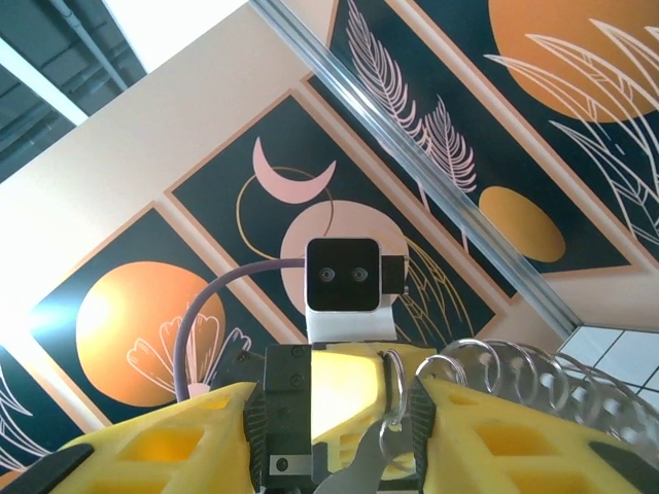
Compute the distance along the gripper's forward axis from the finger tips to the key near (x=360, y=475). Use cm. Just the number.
3.3
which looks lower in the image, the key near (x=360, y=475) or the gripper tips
the key near (x=360, y=475)
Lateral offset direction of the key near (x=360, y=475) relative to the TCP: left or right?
right
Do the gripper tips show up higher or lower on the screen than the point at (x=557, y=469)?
higher
